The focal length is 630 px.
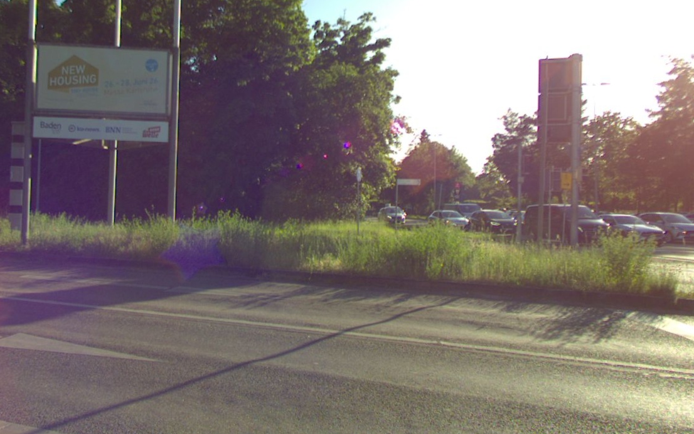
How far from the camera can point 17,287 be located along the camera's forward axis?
8.95m

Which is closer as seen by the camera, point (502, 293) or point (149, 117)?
point (502, 293)

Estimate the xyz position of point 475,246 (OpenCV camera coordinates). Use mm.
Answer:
(2214, 502, 11674)

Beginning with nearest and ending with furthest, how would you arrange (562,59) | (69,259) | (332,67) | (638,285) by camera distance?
(638,285), (69,259), (562,59), (332,67)

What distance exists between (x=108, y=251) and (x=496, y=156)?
225 ft

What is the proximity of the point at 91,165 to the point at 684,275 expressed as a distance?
94.8ft

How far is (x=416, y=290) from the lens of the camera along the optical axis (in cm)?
1001

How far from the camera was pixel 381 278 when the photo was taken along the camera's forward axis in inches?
401

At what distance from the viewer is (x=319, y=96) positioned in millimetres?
33303

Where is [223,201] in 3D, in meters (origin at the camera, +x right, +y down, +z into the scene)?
(-6.29, -0.73, 31.15)

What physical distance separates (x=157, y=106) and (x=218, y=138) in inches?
709

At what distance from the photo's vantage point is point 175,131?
44.8 feet

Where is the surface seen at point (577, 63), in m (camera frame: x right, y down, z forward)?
(8.86, -5.91, 26.17)

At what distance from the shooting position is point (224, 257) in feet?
36.7

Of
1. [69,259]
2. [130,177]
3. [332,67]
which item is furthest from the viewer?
[332,67]

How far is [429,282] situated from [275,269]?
8.27 ft

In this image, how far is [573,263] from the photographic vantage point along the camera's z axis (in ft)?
34.1

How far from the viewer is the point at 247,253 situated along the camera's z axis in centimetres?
1117

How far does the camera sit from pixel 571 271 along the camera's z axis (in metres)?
10.0

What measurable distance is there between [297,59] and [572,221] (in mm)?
14006

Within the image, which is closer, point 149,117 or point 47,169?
point 149,117

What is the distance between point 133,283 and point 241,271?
196 cm
